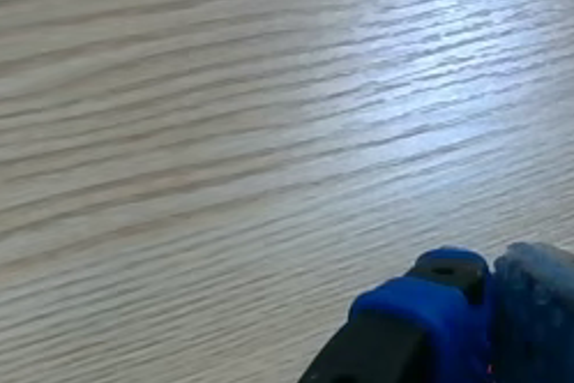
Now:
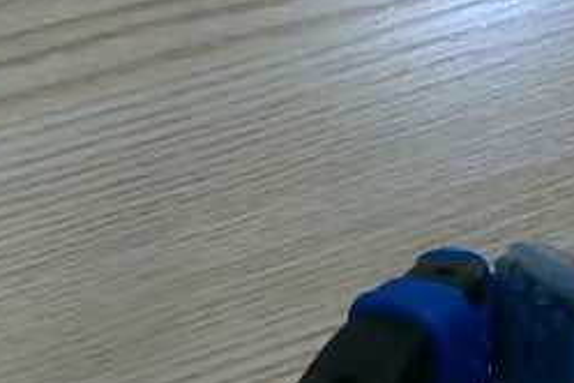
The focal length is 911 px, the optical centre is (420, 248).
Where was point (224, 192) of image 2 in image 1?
[174, 355]
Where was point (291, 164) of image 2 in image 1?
[235, 328]
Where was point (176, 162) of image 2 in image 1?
[129, 329]
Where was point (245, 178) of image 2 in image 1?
[193, 342]
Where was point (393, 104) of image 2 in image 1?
[327, 271]
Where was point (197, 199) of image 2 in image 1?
[148, 362]
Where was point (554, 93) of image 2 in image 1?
hidden
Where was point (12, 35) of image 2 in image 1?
out of view
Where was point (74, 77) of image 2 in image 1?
[37, 253]
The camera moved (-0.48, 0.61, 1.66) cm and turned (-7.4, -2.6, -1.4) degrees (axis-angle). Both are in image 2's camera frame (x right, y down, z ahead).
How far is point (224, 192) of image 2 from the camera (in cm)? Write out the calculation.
Match in image 1: (174, 355)
Lens distortion: small
Corrected for the turn = (174, 355) rotated by (7.4, 2.6, 1.4) degrees = (218, 231)
Shift in y = 231 − 192 = 39 px
Pixels from centre = 231 − 248 = -17 px
Depth = (focal length × move down − pixels from centre × move ahead) ÷ shift = (911 × 0.61 − (-17) × 1.66) ÷ 39 = (555.71 − (-28.22)) ÷ 39 = 583.93 ÷ 39 = 15.0 cm
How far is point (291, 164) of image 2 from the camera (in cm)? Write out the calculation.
Match in image 1: (235, 328)
Lens distortion: small
Corrected for the turn = (235, 328) rotated by (7.4, 2.6, 1.4) degrees = (278, 206)
Shift in y = 206 − 164 = 42 px
Pixels from centre = 206 − 248 = -42 px
Depth = (focal length × move down − pixels from centre × move ahead) ÷ shift = (911 × 0.61 − (-42) × 1.66) ÷ 42 = (555.71 − (-69.72)) ÷ 42 = 625.43 ÷ 42 = 14.9 cm
